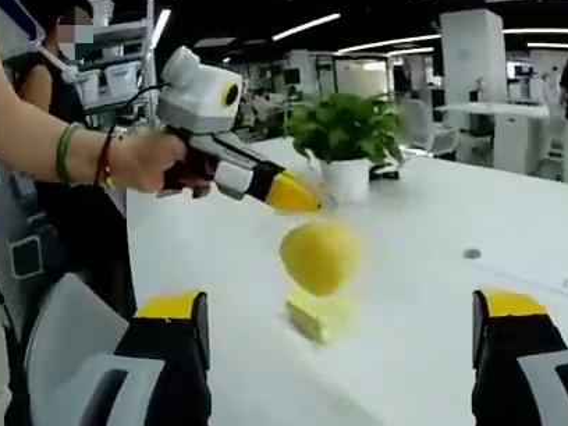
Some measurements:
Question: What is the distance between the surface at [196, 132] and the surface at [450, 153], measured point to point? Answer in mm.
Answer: 3604 millimeters

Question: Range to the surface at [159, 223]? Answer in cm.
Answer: 89.6 centimeters

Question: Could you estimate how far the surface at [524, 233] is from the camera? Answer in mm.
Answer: 509 millimeters

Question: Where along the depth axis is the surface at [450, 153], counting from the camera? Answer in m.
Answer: 3.118 meters

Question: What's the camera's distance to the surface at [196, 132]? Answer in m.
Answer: 0.253 meters

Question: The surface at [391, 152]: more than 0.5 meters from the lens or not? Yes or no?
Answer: yes

